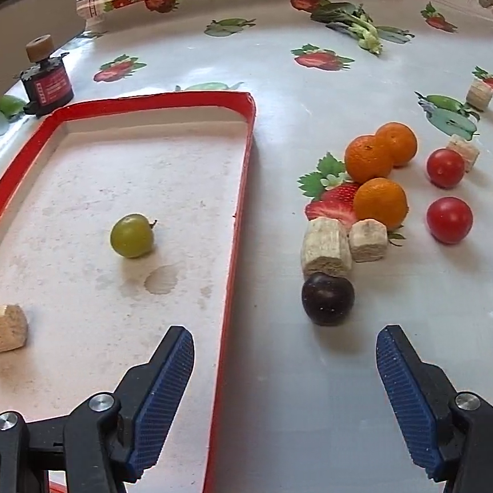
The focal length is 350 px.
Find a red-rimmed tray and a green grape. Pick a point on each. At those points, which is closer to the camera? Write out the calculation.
Red-rimmed tray: at (169, 155), depth ≈ 26.8 cm
Green grape: at (131, 235), depth ≈ 19.5 cm
Compare the depths: 19.5 < 26.8
Answer: green grape
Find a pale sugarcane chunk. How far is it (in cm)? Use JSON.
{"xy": [1, 328], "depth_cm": 14.7}
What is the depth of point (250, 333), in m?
0.184
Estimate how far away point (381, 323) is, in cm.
18.9
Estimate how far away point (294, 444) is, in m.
0.148
